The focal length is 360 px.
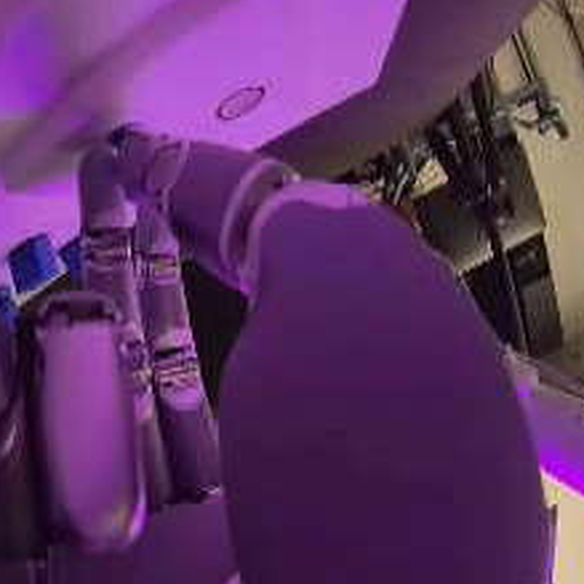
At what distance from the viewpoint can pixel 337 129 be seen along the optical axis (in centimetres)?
31.9

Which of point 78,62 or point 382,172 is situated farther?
point 382,172

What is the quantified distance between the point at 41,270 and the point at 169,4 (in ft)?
0.400

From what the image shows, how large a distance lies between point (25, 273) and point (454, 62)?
0.343 meters

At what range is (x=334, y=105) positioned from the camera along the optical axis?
0.782 ft

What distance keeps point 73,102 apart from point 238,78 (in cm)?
6.3

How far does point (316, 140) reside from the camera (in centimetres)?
31.6

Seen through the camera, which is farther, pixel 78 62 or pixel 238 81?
pixel 238 81

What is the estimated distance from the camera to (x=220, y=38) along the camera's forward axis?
0.313ft

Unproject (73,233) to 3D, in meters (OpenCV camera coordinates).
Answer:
(-0.120, -0.026, 0.172)

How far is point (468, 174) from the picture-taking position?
0.573m

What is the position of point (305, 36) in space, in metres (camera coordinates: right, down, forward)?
(0.008, -0.080, 0.127)

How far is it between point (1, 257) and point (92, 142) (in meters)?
0.090

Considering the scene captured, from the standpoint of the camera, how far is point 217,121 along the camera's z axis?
0.150 metres

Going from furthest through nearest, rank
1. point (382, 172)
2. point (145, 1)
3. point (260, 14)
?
point (382, 172), point (260, 14), point (145, 1)

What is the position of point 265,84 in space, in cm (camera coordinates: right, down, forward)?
(-1.0, -7.2, 14.6)

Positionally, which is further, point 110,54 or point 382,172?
point 382,172

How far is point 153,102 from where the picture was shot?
0.346 feet

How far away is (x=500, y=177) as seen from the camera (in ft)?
1.887

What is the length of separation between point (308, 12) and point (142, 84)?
0.202 ft

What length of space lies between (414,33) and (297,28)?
4.16 inches

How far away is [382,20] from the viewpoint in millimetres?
147

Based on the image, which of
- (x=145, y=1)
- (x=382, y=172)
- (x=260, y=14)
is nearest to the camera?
(x=145, y=1)
